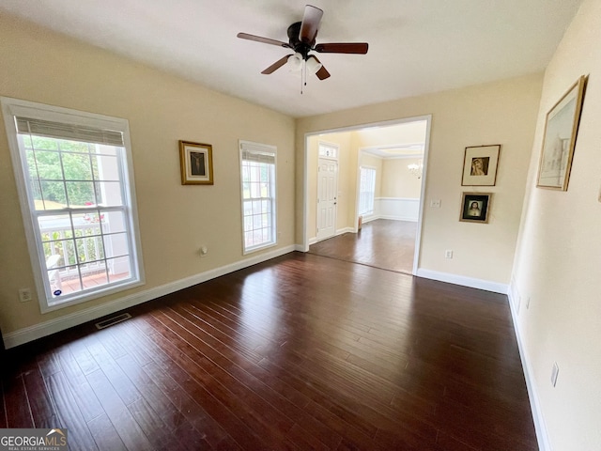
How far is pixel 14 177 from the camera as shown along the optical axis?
203 cm

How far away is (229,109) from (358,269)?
3.25 meters

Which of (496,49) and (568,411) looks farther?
(496,49)

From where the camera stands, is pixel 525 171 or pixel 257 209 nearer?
pixel 525 171

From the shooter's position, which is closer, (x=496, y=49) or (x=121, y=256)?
(x=496, y=49)

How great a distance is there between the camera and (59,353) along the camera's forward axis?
81.5 inches

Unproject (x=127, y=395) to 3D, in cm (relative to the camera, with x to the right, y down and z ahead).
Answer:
(-118, 116, 167)

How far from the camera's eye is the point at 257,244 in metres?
4.51

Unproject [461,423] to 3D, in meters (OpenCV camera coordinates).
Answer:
(0.98, 1.20, 1.49)

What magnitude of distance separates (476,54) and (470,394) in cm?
299

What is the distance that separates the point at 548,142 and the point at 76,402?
4.12 metres

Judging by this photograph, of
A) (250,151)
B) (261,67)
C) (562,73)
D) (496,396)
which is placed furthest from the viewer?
(250,151)

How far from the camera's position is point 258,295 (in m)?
3.17

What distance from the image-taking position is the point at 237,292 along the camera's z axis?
10.7ft

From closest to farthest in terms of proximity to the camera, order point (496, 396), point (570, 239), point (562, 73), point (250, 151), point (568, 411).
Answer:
point (568, 411) → point (570, 239) → point (496, 396) → point (562, 73) → point (250, 151)

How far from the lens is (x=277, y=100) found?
12.5 feet

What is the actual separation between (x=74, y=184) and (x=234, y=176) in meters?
1.91

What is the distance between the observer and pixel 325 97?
11.9ft

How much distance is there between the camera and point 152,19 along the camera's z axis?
1.94m

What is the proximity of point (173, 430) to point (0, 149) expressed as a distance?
8.24 feet

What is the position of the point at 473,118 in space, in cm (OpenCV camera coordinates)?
(225, -138, 317)

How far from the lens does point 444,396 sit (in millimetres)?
1675

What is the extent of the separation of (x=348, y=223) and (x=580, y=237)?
5897mm
